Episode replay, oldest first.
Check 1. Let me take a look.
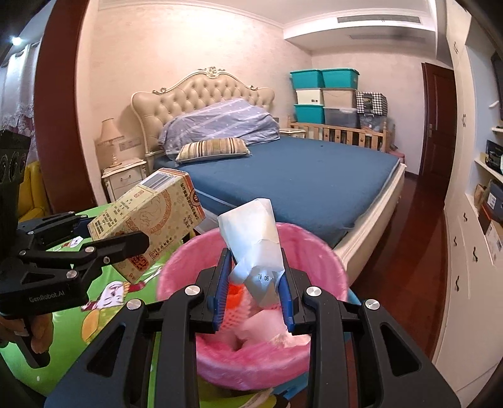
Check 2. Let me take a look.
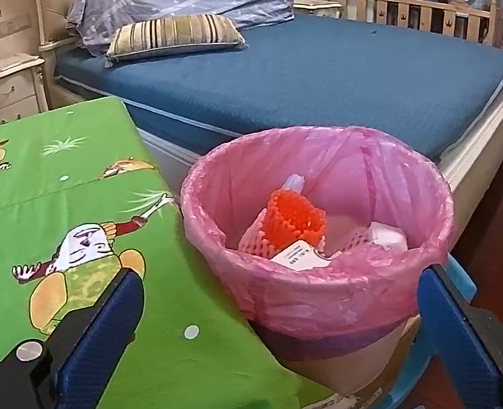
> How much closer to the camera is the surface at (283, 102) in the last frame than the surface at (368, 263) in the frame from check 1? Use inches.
10.3
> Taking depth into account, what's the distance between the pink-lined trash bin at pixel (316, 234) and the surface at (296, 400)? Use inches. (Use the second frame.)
6.1
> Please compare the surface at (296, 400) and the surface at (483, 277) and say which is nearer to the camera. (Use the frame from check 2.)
surface at (296, 400)
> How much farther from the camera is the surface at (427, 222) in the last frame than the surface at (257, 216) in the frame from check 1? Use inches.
7.7
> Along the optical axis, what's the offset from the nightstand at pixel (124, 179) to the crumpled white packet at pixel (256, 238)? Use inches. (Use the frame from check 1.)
-54.0
